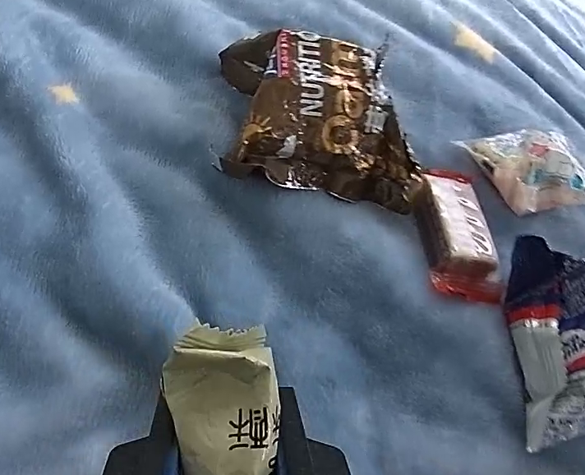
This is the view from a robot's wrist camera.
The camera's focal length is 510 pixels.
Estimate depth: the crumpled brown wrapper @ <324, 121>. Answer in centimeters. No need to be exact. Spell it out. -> Seventeen centimetres
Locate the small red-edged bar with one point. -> <457, 228>
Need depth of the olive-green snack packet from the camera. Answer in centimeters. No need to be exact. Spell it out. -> Nine centimetres
